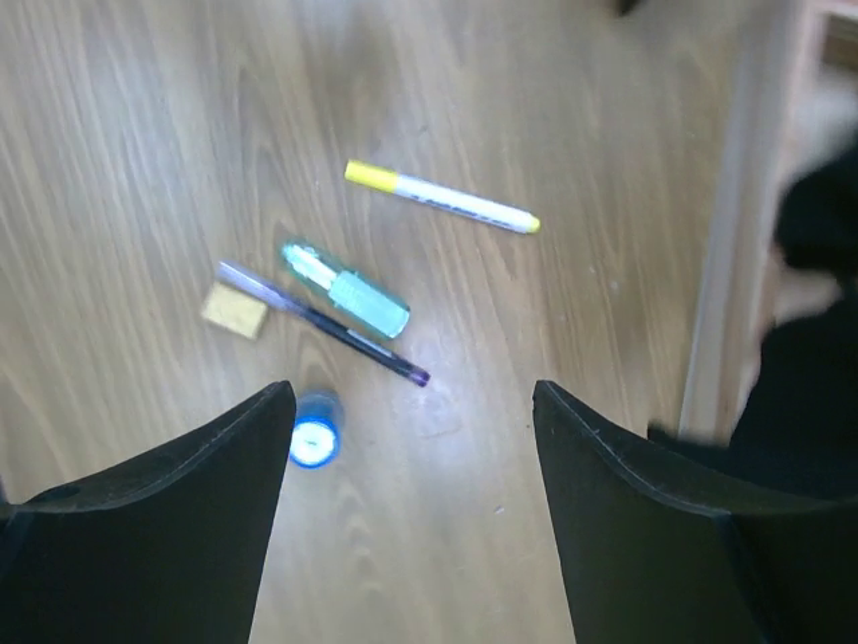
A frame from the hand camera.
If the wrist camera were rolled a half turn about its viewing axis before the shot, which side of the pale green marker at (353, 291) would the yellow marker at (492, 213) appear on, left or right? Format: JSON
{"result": "left"}
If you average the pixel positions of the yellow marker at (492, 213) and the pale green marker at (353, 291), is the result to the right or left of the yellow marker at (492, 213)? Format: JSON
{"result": "left"}
